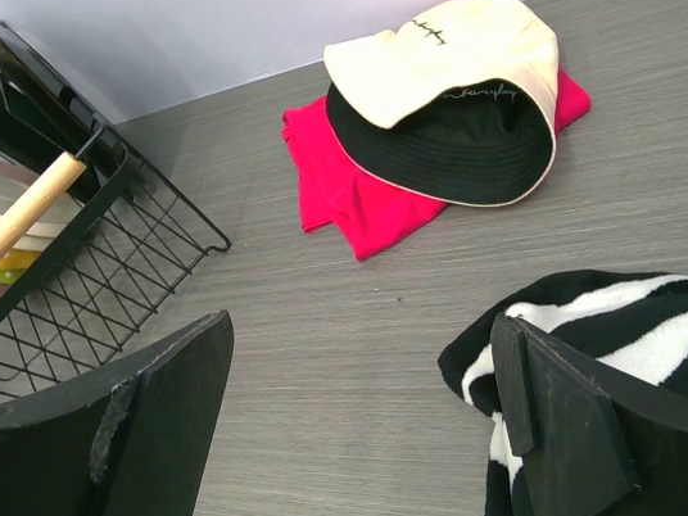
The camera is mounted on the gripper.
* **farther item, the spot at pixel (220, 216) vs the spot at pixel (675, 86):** The spot at pixel (220, 216)
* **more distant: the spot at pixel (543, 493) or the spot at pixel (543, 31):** The spot at pixel (543, 31)
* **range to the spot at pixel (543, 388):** 11.1 cm
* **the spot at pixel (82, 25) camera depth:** 66.1 cm
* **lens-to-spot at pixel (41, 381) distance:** 58.9 cm
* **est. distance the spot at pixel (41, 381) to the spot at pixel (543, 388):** 62.8 cm
